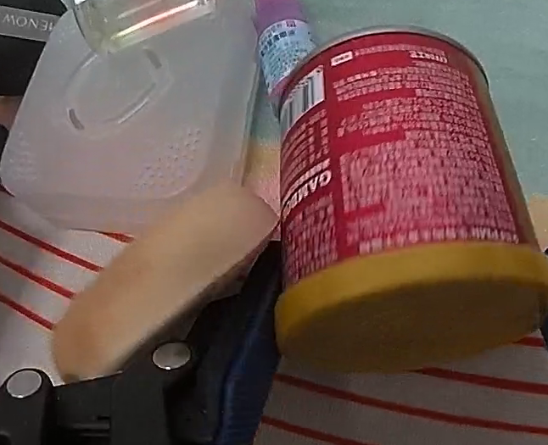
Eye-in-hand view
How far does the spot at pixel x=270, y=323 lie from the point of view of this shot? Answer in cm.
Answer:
10.0 cm
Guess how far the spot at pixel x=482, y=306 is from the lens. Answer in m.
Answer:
0.088 m
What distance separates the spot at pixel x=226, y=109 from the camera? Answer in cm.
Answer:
14.7 cm
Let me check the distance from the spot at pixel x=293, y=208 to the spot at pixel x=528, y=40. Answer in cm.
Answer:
11.9 cm
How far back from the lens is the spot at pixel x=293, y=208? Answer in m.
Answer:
0.100 m
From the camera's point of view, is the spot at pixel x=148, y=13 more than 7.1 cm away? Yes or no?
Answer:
yes
